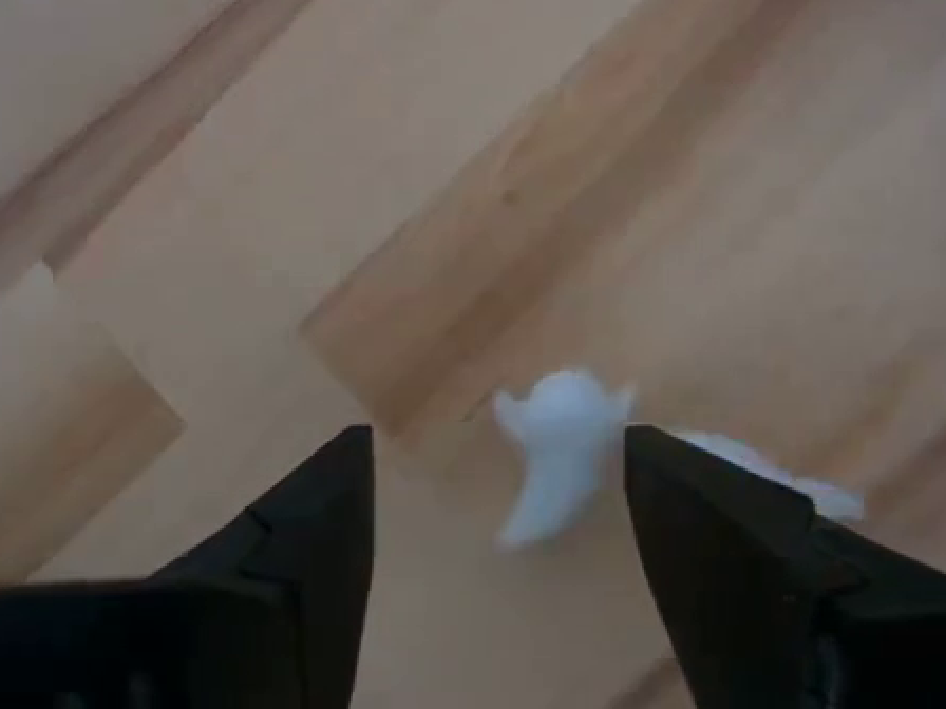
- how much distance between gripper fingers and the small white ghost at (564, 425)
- The small white ghost at (564, 425) sits 25 millimetres from the gripper's fingertips.
